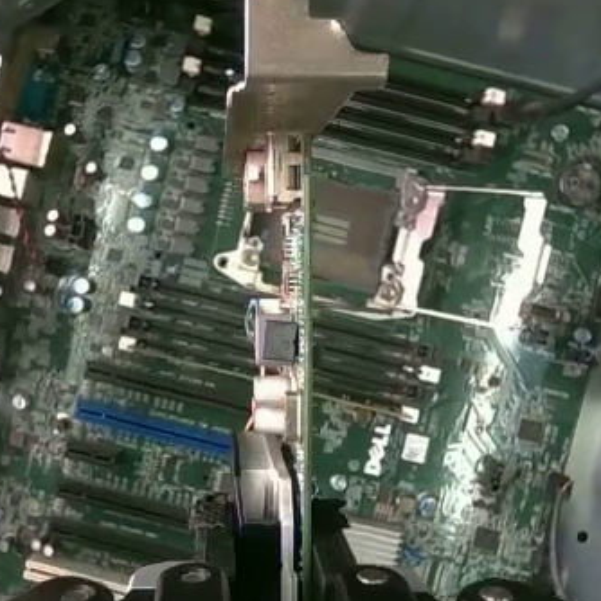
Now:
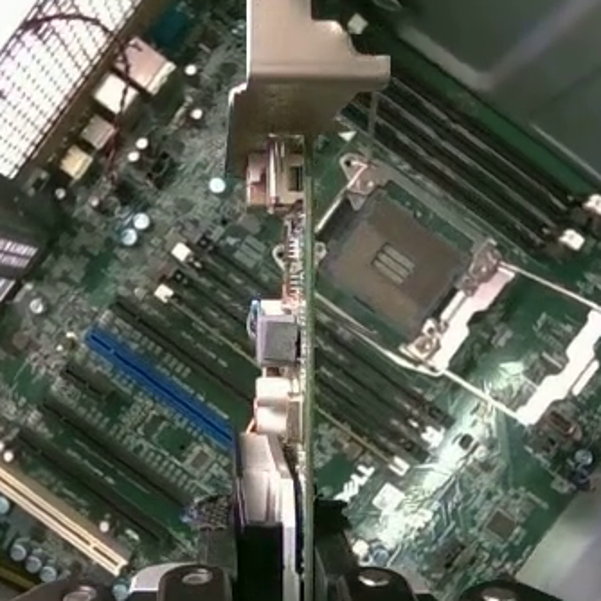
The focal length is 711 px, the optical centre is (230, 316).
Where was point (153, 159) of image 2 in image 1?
[69, 224]
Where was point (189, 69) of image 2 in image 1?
[68, 129]
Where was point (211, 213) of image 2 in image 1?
[143, 252]
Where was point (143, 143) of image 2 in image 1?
[53, 214]
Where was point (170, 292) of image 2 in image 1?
[132, 340]
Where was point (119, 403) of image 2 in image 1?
[131, 460]
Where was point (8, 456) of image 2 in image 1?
[47, 550]
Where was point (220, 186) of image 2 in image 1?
[140, 224]
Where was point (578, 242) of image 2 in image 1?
[490, 138]
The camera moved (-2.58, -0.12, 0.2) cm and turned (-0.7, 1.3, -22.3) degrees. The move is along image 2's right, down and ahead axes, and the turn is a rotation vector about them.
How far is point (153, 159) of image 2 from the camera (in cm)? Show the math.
Match in image 1: (69, 224)
Lens distortion: small
With the camera's turn undone = (69, 224) rotated by (0.7, -1.3, 22.3) degrees = (101, 157)
Disparity in x = 101 - 153 = -52 px
Pixels from centre = 101 - 230 = -129 px
Depth = (focal length * move right - pixels from centre * move ahead) / disparity = (711 * (-2.58) - (-129) * 0.2) / (-52) = (-1834.38 - (-25.8)) / (-52) = -1808.58 / (-52) = 34.8 cm
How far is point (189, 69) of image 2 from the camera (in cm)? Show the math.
Match in image 1: (68, 129)
Lens distortion: small
With the camera's turn undone = (68, 129) rotated by (0.7, -1.3, 22.3) degrees = (136, 68)
Disparity in x = 136 - 189 = -53 px
Pixels from centre = 136 - 230 = -94 px
Depth = (focal length * move right - pixels from centre * move ahead) / disparity = (711 * (-2.58) - (-94) * 0.2) / (-53) = (-1834.38 - (-18.8)) / (-53) = -1815.58 / (-53) = 34.3 cm
